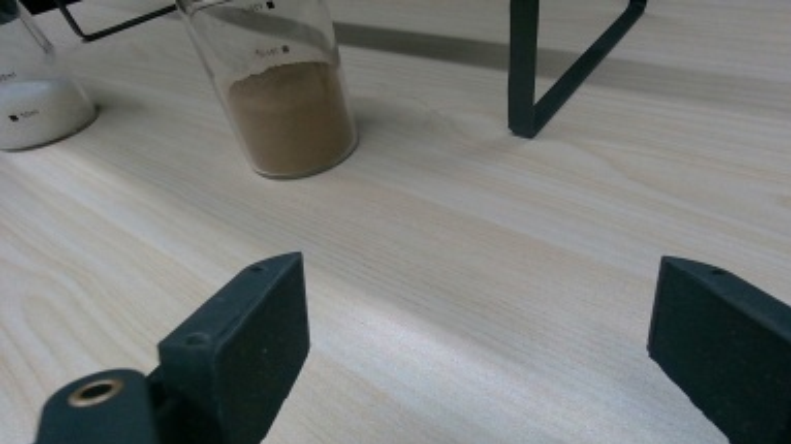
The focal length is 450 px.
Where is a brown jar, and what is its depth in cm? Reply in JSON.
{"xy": [283, 93], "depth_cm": 19.0}
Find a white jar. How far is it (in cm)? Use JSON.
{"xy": [36, 93], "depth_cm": 25.1}
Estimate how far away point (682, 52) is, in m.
0.267
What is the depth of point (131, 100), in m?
0.297
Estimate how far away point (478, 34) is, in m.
0.322
